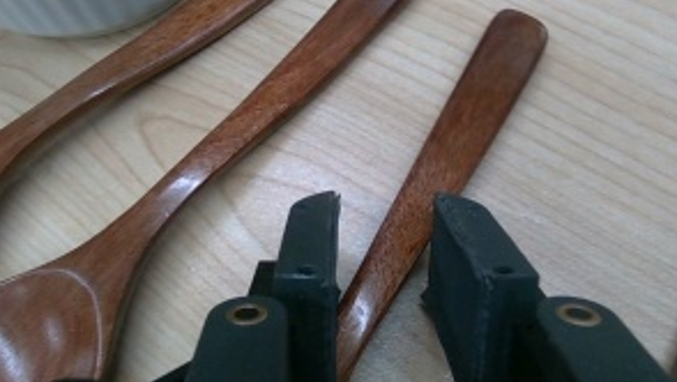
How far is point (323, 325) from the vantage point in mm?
72

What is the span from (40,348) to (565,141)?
12.8cm

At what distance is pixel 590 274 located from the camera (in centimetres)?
11.3

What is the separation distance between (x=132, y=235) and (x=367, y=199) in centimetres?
5.4

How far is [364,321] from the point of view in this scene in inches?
4.19

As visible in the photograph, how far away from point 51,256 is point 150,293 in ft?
0.09

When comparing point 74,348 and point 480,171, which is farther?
point 480,171

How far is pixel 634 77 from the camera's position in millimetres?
133

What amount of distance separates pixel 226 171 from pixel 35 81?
6.1cm

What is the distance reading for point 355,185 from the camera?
0.12 m

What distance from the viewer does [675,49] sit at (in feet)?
0.45

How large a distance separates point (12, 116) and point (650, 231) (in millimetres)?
164

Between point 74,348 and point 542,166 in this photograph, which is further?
point 542,166

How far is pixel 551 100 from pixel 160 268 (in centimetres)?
10.7

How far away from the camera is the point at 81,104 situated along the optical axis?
0.400 ft

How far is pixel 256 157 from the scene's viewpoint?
0.13 metres

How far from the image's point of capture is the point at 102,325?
0.10m

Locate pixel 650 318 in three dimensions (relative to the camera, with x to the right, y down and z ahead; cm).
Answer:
(6.9, 2.8, 10.9)

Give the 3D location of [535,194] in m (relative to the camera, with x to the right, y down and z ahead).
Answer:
(0.048, 0.001, 0.121)

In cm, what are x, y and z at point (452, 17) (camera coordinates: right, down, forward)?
(3.2, -4.9, 14.2)
